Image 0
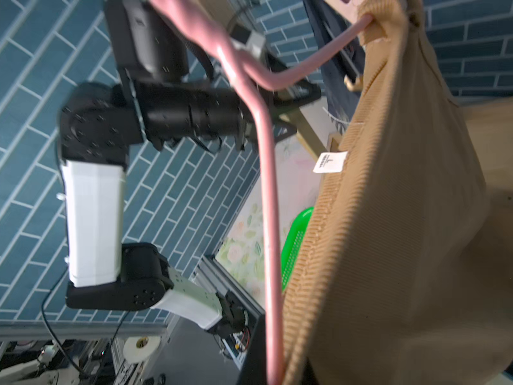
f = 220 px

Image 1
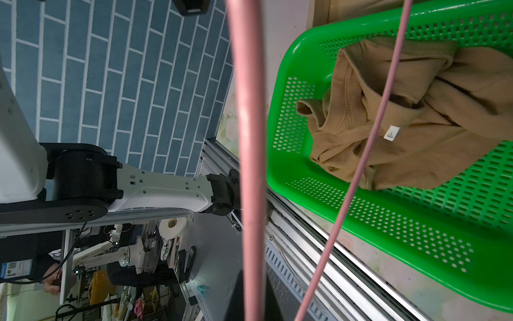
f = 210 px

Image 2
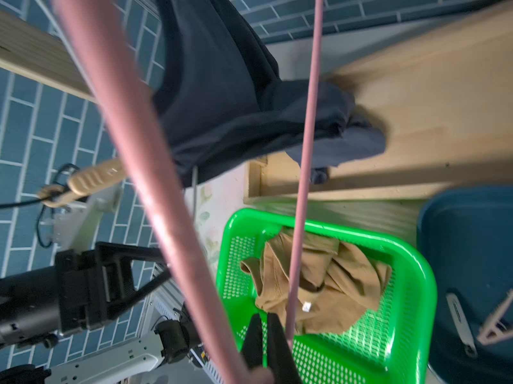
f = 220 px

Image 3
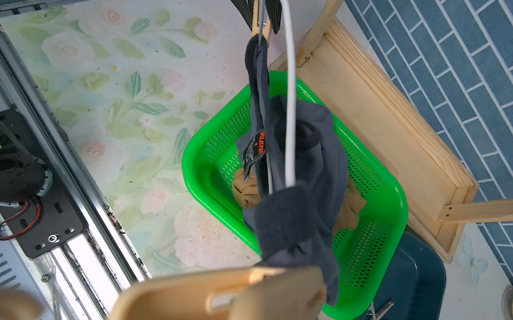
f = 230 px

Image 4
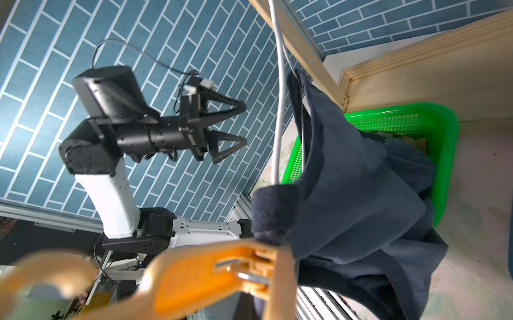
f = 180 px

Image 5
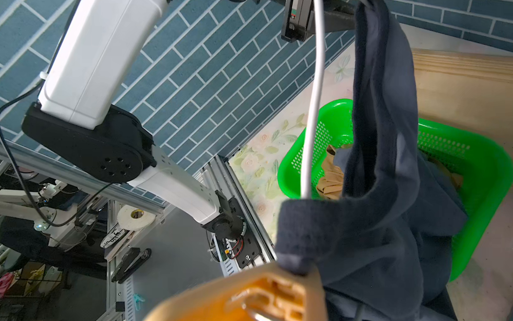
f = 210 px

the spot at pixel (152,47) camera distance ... 55.8 cm
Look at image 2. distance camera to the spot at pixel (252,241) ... 52.2 cm
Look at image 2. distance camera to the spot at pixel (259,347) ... 7.1 cm
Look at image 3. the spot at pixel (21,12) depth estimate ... 44.7 cm
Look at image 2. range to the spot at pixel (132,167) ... 4.3 cm
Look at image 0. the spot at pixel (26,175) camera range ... 51.2 cm
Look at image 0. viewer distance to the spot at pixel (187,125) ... 25.7 cm
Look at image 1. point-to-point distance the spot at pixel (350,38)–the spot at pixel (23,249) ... 100.8 cm
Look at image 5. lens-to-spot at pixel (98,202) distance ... 106.3 cm
